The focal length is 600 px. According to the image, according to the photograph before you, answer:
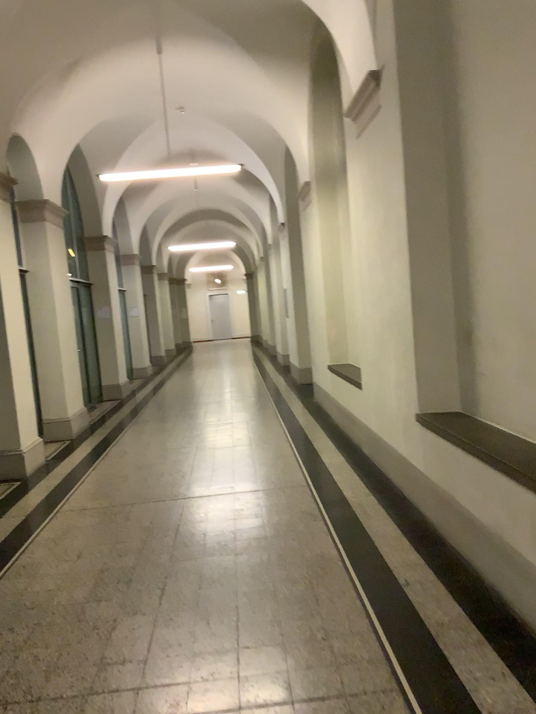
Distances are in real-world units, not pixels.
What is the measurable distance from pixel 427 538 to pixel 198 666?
171 centimetres

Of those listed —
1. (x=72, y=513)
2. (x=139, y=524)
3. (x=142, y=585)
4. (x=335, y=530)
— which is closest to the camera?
(x=142, y=585)

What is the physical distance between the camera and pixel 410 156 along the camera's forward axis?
12.4ft

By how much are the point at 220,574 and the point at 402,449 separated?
1718 mm

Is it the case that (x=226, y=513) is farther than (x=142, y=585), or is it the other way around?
(x=226, y=513)

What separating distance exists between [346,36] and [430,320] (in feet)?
7.19

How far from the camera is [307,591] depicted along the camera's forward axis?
3.06m

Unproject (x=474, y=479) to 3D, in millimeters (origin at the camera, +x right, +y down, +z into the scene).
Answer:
(1070, 673, 3064)

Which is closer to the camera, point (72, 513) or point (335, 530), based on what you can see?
point (335, 530)

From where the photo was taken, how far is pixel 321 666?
2.42 m

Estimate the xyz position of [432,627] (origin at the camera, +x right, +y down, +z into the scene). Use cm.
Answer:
(73, 123, 262)

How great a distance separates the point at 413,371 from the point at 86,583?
7.82ft

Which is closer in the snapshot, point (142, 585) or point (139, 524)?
point (142, 585)

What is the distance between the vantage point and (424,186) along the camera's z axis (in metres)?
3.77

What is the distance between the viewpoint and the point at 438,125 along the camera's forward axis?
146 inches

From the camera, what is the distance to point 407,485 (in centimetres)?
435

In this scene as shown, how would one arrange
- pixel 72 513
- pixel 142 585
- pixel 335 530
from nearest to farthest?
pixel 142 585 < pixel 335 530 < pixel 72 513

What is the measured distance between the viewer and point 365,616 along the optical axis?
2777 millimetres

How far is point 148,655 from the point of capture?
2600 mm

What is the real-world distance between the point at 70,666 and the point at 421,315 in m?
2.77

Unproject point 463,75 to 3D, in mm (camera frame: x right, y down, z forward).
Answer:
(1110, -1548, 3361)

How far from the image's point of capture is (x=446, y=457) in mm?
3477

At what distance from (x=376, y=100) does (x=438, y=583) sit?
3.18m
